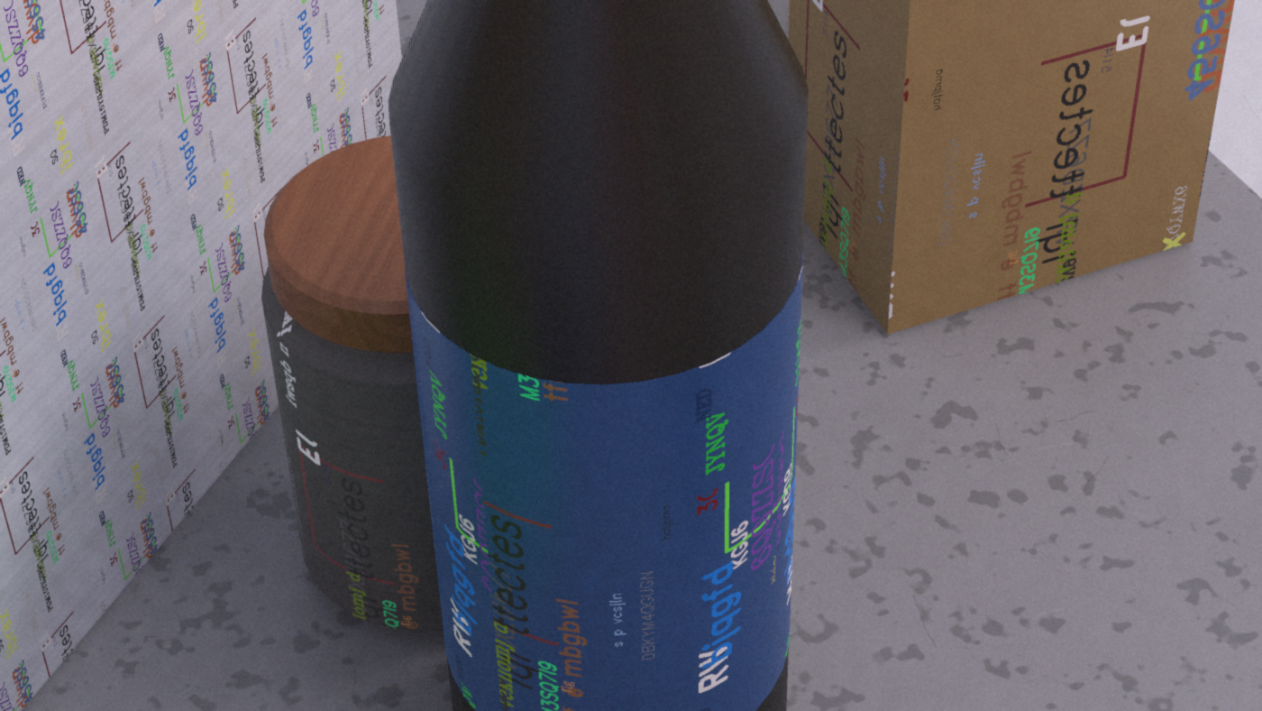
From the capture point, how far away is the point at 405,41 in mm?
781

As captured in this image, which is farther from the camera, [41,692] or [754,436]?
[41,692]

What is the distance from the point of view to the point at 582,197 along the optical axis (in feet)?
1.384

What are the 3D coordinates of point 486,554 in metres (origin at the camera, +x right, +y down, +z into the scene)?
(-0.028, 0.039, 0.492)

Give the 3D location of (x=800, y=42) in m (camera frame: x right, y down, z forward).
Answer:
(0.046, -0.085, 0.677)

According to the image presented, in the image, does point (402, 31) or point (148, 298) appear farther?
point (402, 31)

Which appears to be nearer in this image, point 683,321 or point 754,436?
point 683,321

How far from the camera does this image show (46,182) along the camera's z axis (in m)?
0.533

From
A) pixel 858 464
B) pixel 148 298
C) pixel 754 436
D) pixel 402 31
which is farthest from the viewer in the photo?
pixel 402 31

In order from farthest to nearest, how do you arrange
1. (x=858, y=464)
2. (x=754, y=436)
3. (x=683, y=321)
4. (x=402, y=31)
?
(x=402, y=31)
(x=858, y=464)
(x=754, y=436)
(x=683, y=321)

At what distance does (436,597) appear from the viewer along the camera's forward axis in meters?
0.588

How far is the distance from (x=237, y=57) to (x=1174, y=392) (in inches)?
10.19

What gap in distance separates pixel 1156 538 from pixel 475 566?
8.01 inches

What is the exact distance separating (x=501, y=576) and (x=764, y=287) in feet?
0.281

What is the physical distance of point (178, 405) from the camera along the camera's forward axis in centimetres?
61.3

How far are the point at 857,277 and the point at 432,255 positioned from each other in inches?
10.15

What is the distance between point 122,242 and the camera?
56.8cm

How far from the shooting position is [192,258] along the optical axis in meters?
0.598

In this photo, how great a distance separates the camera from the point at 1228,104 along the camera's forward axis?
2.030m

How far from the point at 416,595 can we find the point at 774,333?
0.158 m

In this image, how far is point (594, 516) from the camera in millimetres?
472

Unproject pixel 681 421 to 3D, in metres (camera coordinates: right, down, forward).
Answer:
(0.009, 0.012, 0.458)

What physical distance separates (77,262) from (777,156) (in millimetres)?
190
